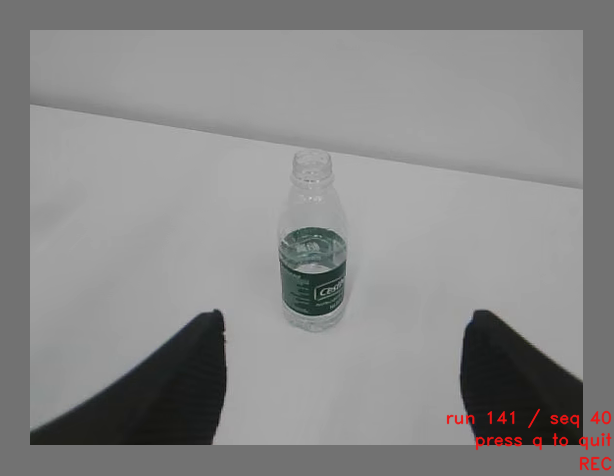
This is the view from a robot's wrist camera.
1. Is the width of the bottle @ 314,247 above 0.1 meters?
no
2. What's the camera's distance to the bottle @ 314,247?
0.387 meters
